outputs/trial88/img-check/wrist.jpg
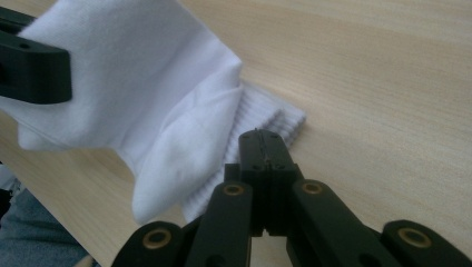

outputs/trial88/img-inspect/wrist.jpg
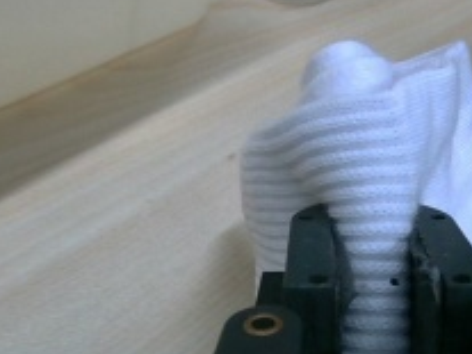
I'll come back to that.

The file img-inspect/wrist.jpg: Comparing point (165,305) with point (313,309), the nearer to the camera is point (313,309).
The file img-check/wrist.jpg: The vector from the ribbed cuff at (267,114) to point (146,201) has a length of 5.9 centimeters.
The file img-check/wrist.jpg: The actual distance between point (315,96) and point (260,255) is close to 8.7 centimeters.
